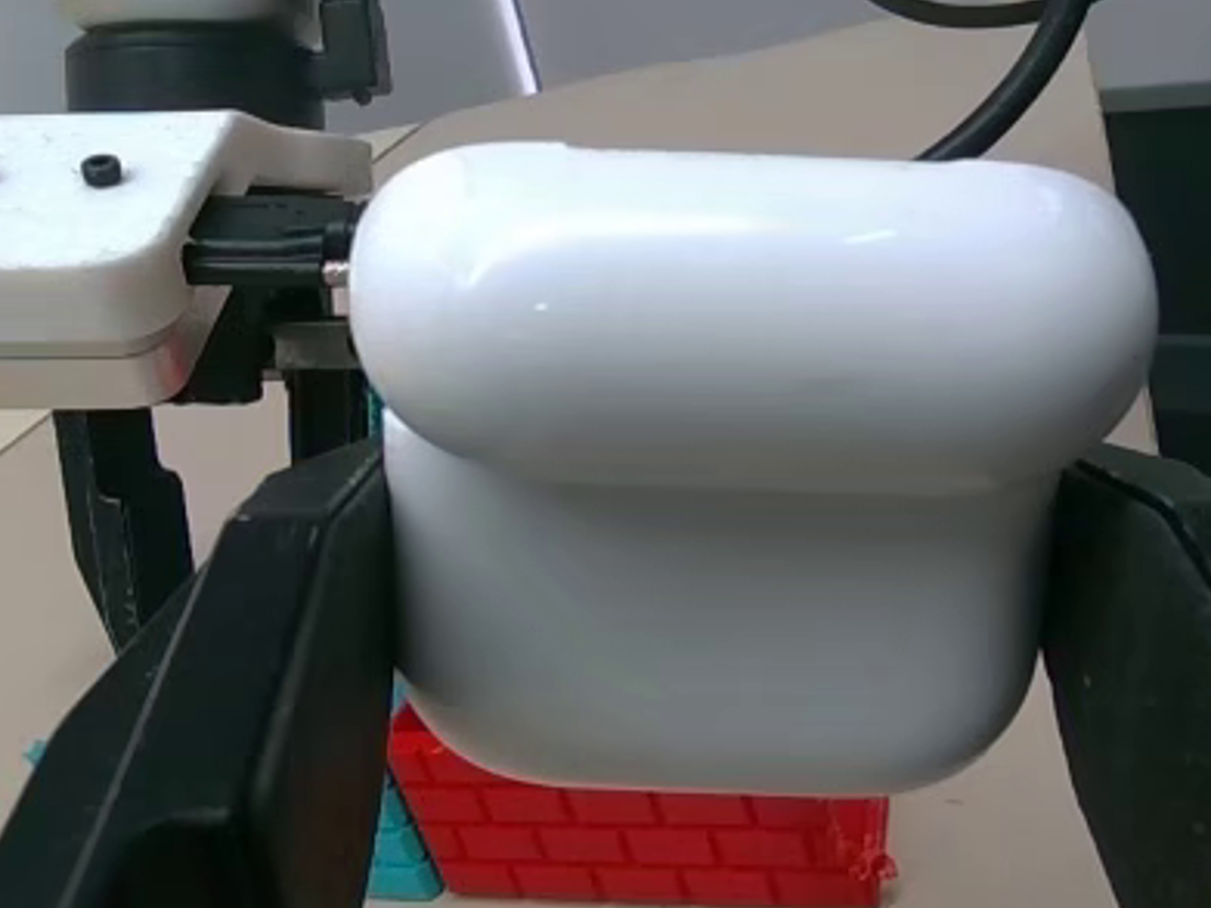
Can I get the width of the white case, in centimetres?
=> I'd put it at 4.7 centimeters.
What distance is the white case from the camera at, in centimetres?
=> Approximately 7.8 centimeters.
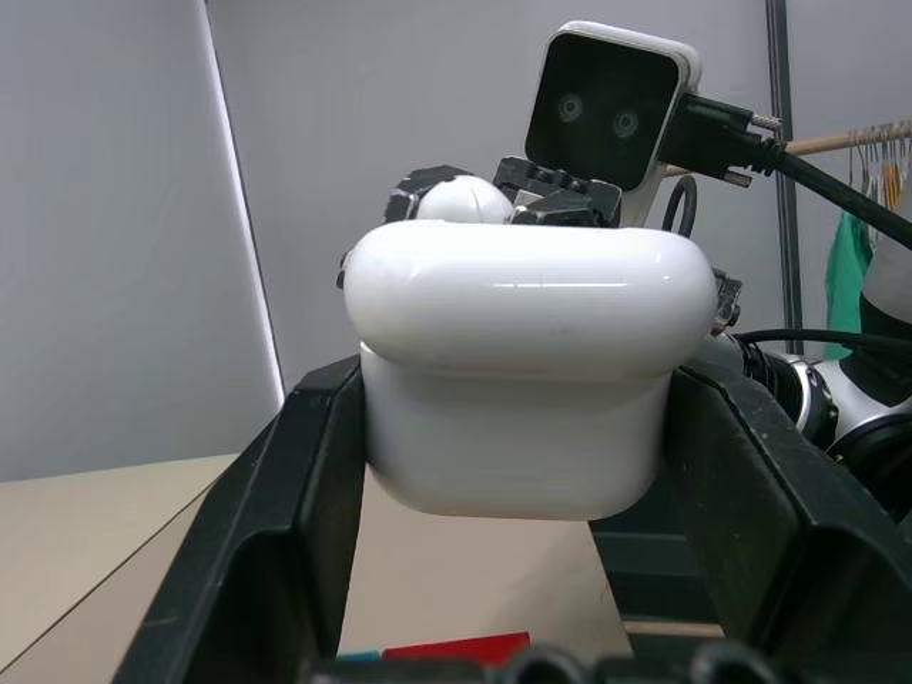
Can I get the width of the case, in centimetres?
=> I'd put it at 4.7 centimeters.
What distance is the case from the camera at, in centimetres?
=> Approximately 7.9 centimeters.
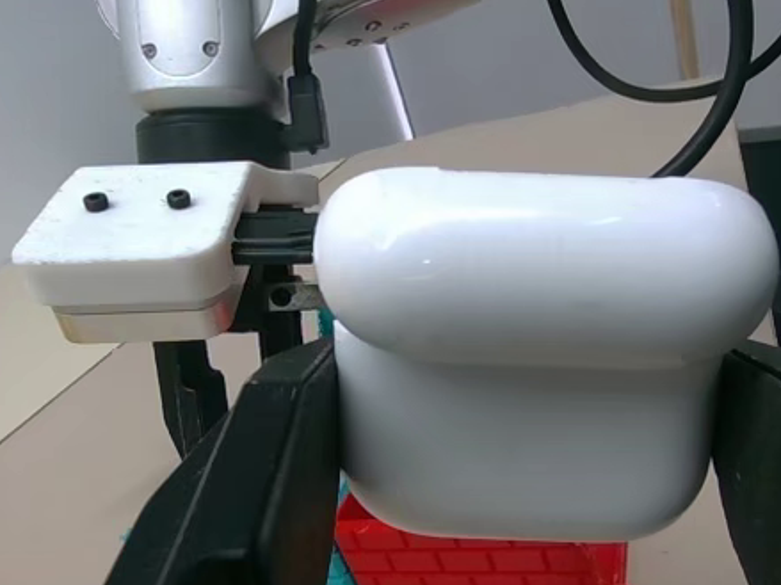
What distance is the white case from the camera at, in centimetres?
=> Approximately 7.2 centimeters.
